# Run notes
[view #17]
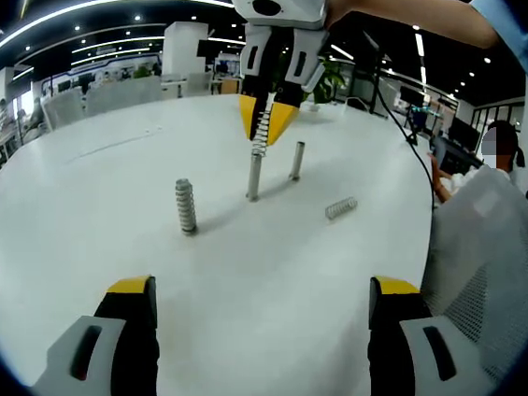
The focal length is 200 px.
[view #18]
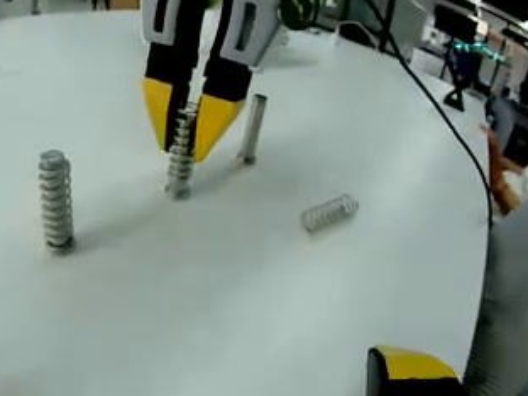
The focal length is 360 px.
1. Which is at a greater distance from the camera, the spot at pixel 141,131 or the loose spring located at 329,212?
spot at pixel 141,131
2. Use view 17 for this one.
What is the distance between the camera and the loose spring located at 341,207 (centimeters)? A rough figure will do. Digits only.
24
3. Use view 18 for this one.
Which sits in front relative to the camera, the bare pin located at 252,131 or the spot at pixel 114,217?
spot at pixel 114,217
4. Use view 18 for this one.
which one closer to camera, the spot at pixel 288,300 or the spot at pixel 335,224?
spot at pixel 288,300
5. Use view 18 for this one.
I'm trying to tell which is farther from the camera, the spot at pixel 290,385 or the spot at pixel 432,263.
spot at pixel 432,263
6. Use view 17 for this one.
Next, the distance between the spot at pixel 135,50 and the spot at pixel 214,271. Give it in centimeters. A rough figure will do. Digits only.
635
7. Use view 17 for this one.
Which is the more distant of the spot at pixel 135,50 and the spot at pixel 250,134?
spot at pixel 135,50
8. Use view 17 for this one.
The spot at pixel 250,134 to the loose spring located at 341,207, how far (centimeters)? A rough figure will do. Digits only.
14
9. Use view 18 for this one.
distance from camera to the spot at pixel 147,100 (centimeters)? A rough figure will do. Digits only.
21
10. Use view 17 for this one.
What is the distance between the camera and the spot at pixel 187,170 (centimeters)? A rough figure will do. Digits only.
29
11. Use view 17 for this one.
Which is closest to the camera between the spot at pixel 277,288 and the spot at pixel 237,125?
spot at pixel 277,288
